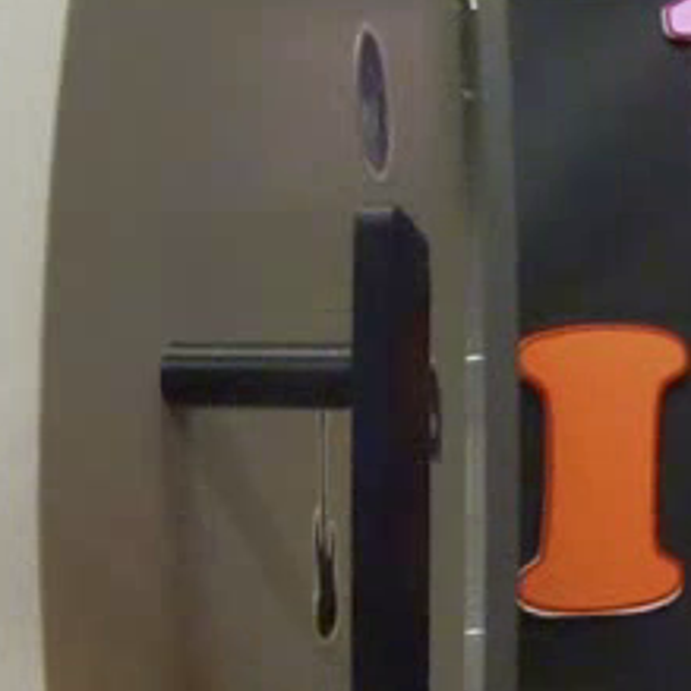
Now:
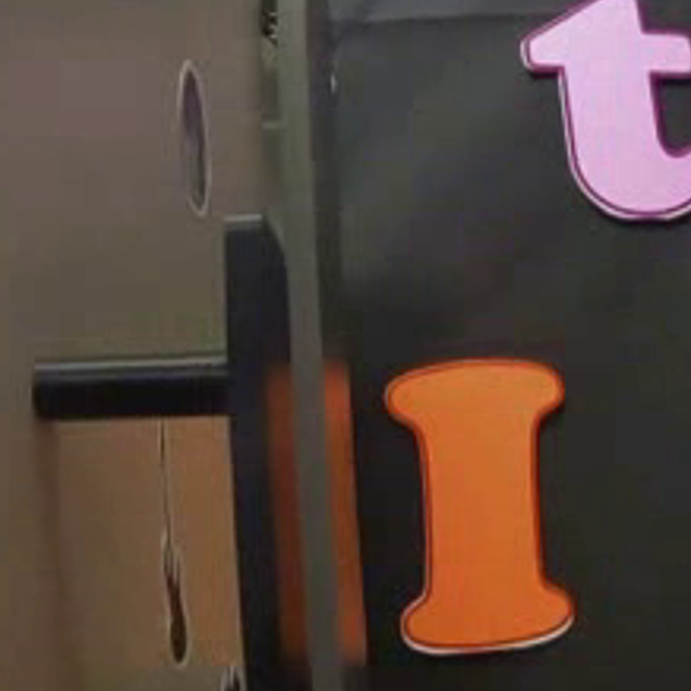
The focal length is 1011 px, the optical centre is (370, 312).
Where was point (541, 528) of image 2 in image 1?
[658, 495]
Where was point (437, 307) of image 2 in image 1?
[572, 269]
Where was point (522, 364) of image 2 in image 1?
[651, 330]
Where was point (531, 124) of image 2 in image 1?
[670, 92]
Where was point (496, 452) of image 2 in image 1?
[621, 417]
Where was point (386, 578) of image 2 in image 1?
[499, 539]
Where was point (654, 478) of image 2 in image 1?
out of view
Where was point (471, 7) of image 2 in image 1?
out of view
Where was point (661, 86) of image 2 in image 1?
out of view
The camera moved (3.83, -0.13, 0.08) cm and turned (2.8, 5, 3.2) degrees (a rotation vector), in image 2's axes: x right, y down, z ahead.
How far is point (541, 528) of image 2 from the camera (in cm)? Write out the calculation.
Match in image 1: (658, 495)
Lens distortion: too large to triangulate
Estimated depth ≈ 89.6 cm
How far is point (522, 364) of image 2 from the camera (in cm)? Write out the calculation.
Match in image 1: (651, 330)
Lens distortion: too large to triangulate
Estimated depth ≈ 94.7 cm
